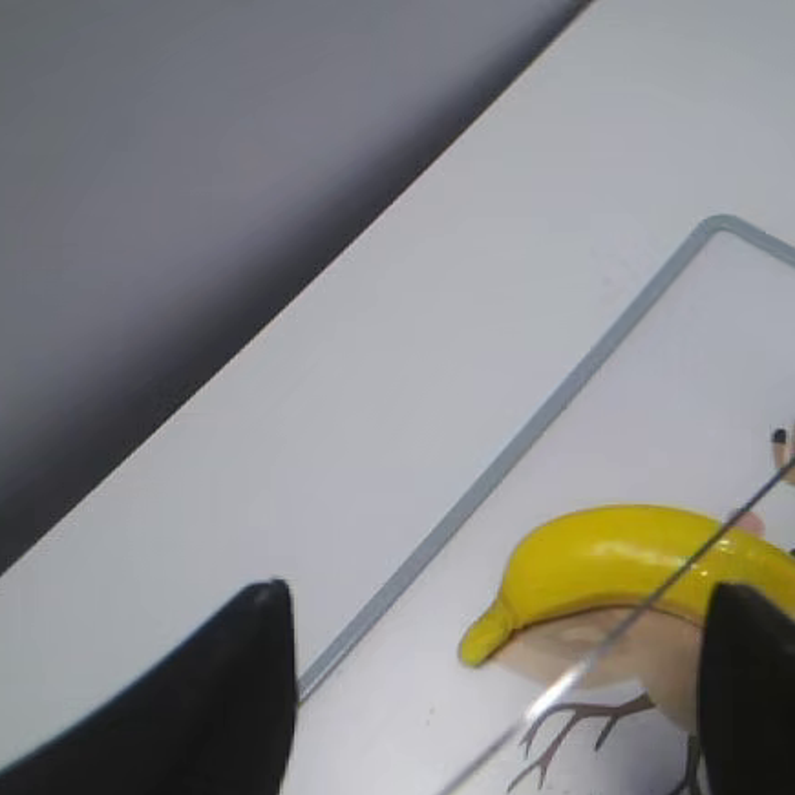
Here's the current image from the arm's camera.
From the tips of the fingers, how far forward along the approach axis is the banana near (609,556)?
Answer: 17.2 cm
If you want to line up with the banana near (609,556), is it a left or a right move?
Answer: right
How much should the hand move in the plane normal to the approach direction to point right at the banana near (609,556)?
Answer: 4.2 cm to the right / 8.2 cm down
